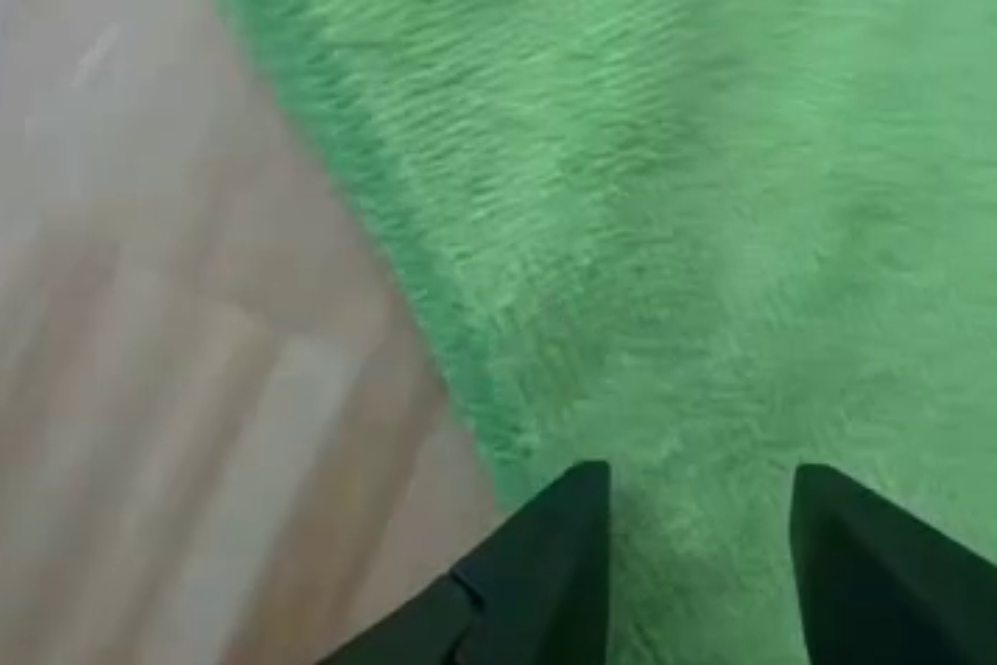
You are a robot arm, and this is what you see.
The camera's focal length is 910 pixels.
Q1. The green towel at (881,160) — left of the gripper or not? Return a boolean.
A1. false

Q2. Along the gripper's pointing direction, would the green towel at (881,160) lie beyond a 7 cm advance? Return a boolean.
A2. false

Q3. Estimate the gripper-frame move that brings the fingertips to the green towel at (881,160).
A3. 2.6 cm to the right; 3.7 cm up; 3.7 cm forward

